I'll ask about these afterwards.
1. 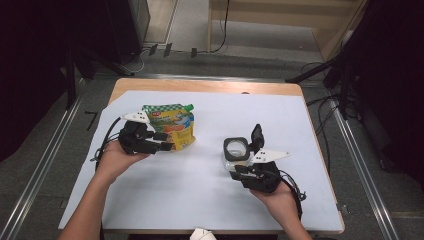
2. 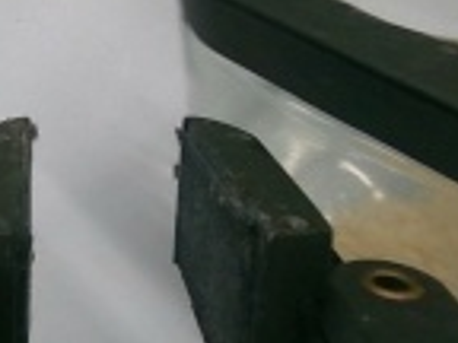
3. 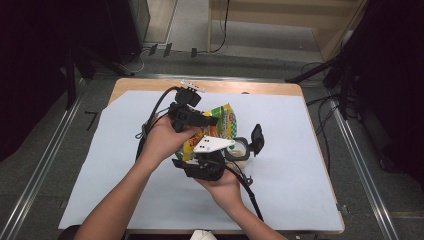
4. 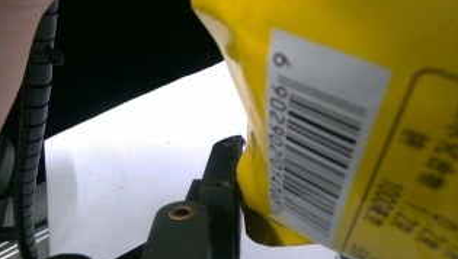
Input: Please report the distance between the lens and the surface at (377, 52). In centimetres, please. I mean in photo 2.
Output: around 9.6 centimeters
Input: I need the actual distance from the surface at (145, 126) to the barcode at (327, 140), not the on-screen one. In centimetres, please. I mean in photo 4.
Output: around 31.7 centimeters
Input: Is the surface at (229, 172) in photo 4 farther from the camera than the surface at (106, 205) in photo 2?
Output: no
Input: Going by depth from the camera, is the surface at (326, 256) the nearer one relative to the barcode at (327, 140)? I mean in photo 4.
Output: no
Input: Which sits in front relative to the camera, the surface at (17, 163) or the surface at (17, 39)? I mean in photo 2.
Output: the surface at (17, 163)
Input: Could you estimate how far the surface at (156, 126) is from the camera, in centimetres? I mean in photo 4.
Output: around 35.1 centimeters
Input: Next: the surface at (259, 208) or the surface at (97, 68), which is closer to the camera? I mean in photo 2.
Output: the surface at (259, 208)
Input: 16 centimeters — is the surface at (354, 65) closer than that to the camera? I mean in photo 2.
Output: yes
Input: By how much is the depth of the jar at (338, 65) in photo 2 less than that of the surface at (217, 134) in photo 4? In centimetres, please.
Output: 21.7 centimeters
